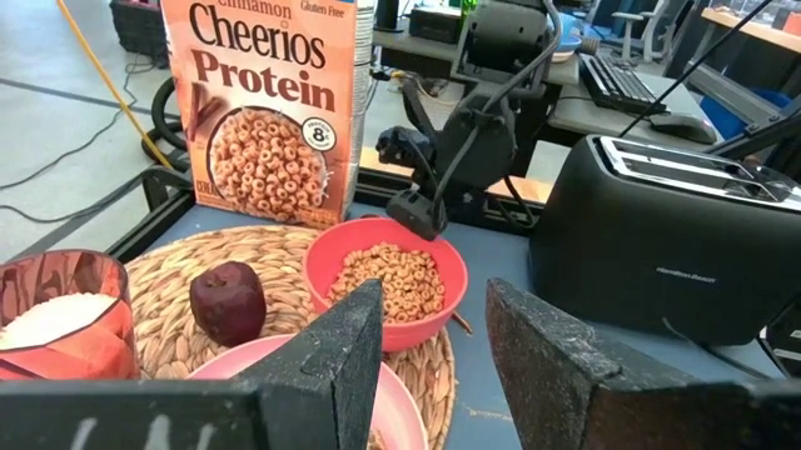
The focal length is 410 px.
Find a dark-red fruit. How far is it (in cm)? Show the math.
Pixel: (228, 300)
Endpoints: (216, 266), (241, 342)
Size in the image = √((241 − 216)² + (342 − 266)²) = 80 px
Real size ≈ 6.8 cm
Distance = focal length × real size ÷ size in the image = 410 × 6.8 ÷ 80 = 34.9 cm
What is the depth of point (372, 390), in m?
0.09
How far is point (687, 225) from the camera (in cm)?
36.7
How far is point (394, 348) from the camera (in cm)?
34.7
